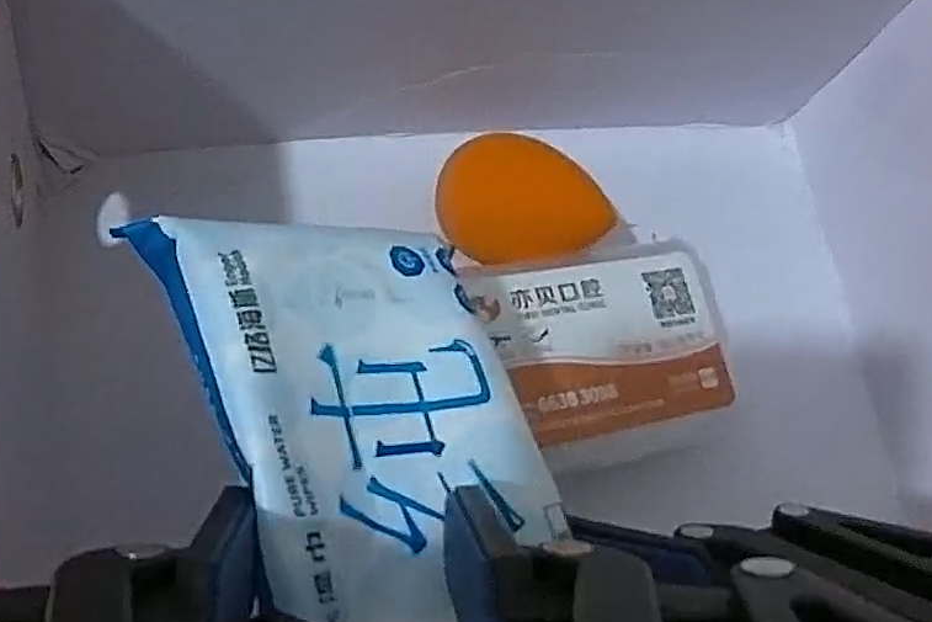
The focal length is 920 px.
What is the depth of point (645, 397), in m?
0.239
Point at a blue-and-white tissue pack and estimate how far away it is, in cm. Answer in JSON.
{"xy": [360, 393], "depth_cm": 15.8}
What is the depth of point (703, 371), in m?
0.246
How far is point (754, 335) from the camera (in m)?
0.293
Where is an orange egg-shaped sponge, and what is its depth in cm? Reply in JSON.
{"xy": [510, 198], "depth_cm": 25.4}
